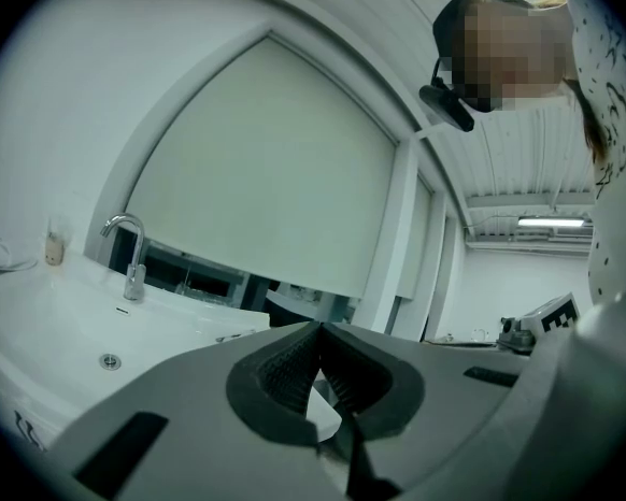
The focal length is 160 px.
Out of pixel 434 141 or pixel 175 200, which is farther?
pixel 434 141

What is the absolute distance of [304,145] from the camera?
89.7 centimetres

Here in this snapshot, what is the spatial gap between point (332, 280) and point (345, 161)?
2.826 feet

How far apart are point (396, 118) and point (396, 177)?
1.953 ft

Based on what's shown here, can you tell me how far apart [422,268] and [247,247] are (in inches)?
83.91

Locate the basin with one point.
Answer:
(70, 325)

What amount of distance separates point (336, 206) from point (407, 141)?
4.005 ft

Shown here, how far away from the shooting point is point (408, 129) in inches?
48.71

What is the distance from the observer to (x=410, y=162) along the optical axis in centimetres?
133.8

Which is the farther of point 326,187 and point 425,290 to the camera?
point 425,290

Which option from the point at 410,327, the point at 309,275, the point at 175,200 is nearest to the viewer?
the point at 175,200

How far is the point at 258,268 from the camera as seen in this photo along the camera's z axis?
83.4 centimetres

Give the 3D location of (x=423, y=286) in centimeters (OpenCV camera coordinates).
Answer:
(143.6, 48.4, 185.8)

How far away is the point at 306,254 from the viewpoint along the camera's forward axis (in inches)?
38.43

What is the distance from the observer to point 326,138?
970mm

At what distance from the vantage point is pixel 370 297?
1235mm

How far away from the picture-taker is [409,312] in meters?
1.885

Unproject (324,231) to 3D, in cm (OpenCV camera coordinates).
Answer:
(7.2, -12.1, 103.2)
